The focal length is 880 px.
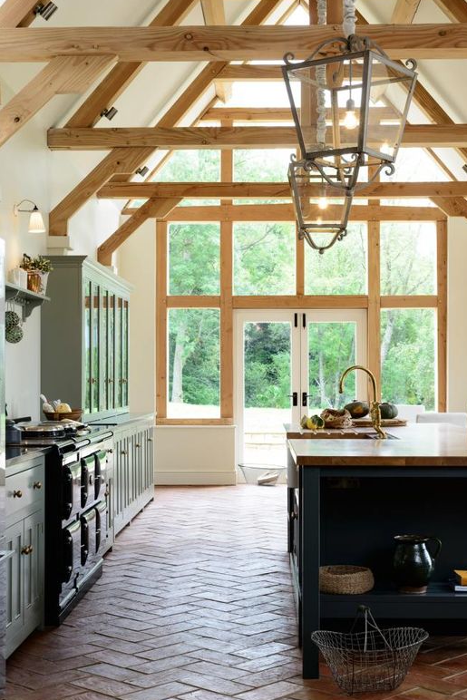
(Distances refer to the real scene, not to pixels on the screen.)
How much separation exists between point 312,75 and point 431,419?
20.0 feet

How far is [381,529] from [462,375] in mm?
7061

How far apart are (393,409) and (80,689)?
3409 mm

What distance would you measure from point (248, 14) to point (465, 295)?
14.0 feet

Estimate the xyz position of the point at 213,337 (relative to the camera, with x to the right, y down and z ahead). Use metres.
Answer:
(-0.25, -0.15, 11.04)

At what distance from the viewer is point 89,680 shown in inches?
147

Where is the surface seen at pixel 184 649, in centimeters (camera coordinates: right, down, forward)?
(-23, 141, 415)

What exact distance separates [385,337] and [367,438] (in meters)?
6.16

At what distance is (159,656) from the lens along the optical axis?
407 centimetres

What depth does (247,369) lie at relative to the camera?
1102cm

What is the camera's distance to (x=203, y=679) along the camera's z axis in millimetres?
3735

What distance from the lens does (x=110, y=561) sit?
6209 mm

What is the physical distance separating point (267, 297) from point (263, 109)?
2.36m

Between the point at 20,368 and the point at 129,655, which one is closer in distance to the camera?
the point at 129,655

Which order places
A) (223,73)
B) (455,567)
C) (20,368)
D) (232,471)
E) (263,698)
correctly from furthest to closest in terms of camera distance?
(232,471)
(223,73)
(20,368)
(455,567)
(263,698)

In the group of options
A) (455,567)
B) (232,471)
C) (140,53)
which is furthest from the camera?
(232,471)

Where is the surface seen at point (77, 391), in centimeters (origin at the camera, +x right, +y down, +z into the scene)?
(-121, 32, 683)

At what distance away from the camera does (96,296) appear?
7.52 m

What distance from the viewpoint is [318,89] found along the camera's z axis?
3177 millimetres

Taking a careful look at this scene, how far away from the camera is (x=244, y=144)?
299 inches

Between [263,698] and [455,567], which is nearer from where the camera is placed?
[263,698]

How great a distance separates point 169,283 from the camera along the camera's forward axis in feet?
36.4

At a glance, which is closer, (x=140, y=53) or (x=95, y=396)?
(x=140, y=53)
